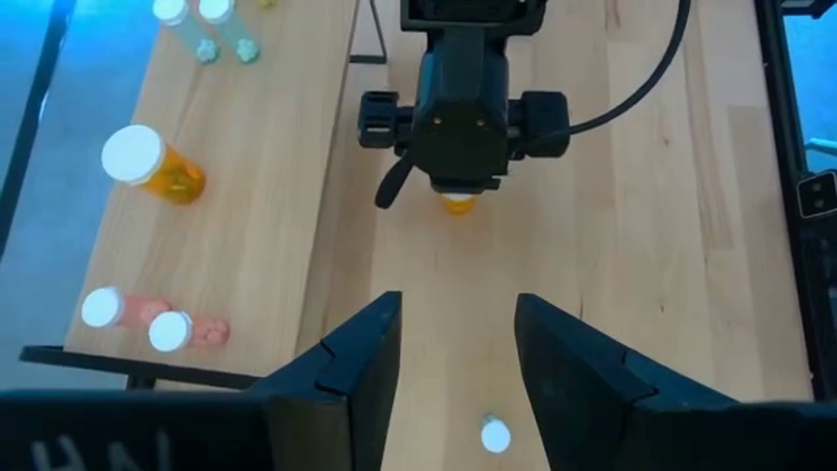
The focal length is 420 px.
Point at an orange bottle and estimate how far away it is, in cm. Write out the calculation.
Location: (144, 164)
Edge pixels: (143, 189), (165, 143)
Apparent size = sqrt((165 - 143)^2 + (189 - 143)^2) = 51 px
Physical size ≈ 4.1 cm
Distance = focal length * physical size / apparent size = 420 * 4.1 / 51 = 33.8 cm
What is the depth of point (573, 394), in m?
0.074
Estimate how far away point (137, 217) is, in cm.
37.3
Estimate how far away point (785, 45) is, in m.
0.518
